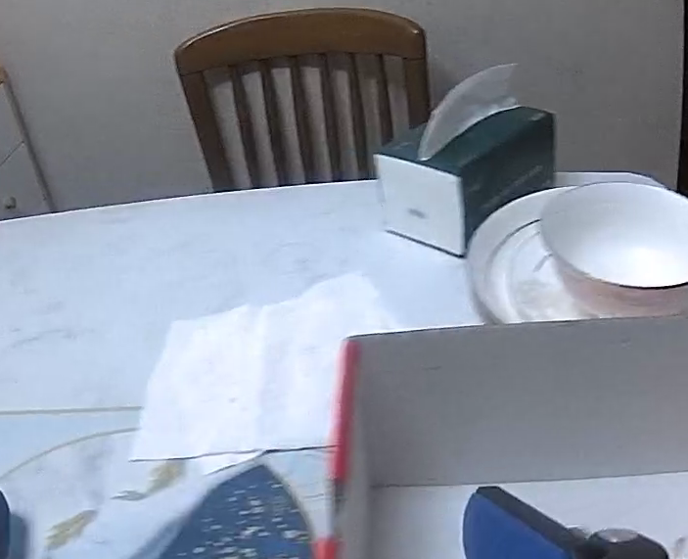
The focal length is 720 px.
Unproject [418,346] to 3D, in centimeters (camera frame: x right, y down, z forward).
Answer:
(3.5, 3.1, 34.1)

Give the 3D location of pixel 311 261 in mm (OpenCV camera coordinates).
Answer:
(-26, -15, 603)

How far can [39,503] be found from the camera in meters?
0.413

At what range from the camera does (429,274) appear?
566 mm

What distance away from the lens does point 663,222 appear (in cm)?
44.3

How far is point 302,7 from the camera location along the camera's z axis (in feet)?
4.044

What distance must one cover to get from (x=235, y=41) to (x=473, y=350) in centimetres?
102.5

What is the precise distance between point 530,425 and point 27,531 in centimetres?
29.9

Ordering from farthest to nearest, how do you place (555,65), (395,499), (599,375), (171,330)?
(555,65) > (171,330) > (395,499) > (599,375)

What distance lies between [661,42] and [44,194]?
1264 mm

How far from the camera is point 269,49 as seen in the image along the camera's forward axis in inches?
48.58

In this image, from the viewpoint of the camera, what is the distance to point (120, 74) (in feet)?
4.288

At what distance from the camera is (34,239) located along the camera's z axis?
712 mm

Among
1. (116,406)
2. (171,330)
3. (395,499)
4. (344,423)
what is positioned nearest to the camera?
(344,423)

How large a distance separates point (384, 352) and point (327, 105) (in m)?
1.026

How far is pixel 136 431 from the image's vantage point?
18.14 inches

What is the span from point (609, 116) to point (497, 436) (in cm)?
111.4

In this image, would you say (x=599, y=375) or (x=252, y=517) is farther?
(x=252, y=517)

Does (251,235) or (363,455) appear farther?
(251,235)

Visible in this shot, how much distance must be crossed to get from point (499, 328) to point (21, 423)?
1.132 ft

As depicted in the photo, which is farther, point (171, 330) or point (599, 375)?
point (171, 330)

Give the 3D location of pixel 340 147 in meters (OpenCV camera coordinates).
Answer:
(-0.004, -0.245, 1.345)

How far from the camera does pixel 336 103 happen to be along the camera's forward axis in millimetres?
1301
